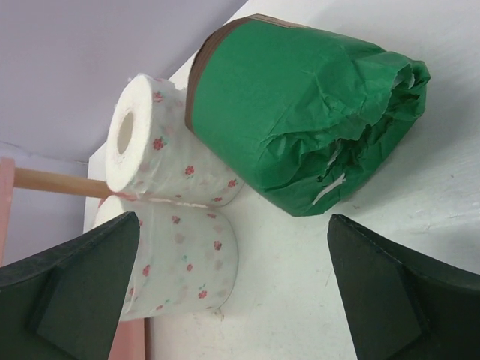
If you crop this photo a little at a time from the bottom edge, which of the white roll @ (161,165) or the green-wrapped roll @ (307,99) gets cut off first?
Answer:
The white roll
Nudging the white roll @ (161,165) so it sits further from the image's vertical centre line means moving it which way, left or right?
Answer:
Left
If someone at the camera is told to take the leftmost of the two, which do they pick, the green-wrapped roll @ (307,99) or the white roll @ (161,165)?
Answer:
The white roll
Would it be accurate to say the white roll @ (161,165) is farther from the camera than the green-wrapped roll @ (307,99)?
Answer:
Yes
